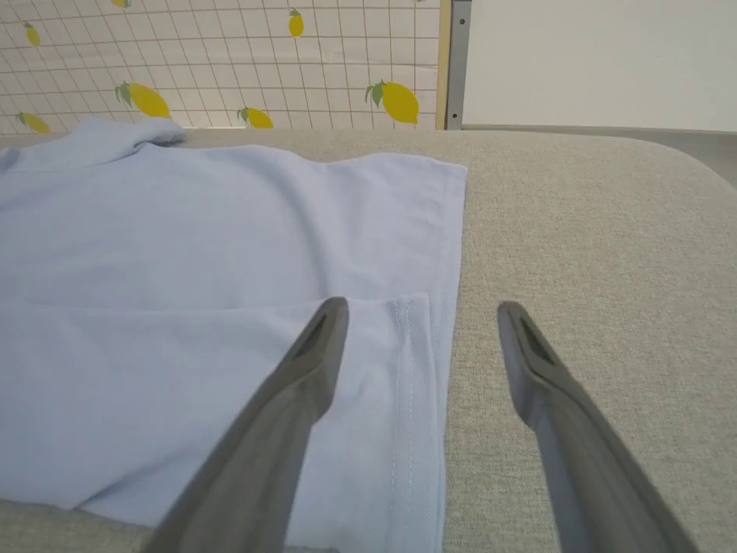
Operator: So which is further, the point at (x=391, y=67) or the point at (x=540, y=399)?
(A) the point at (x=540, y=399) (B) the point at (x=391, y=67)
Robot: B
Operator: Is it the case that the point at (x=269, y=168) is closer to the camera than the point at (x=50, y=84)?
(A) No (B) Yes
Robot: B
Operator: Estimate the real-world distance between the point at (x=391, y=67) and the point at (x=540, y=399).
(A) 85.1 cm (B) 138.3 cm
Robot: A
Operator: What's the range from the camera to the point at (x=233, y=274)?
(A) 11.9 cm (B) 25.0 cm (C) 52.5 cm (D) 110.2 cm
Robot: B
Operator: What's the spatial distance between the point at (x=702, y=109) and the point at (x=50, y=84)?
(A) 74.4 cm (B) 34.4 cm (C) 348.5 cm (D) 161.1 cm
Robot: D
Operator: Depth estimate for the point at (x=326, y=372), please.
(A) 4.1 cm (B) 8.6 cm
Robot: B
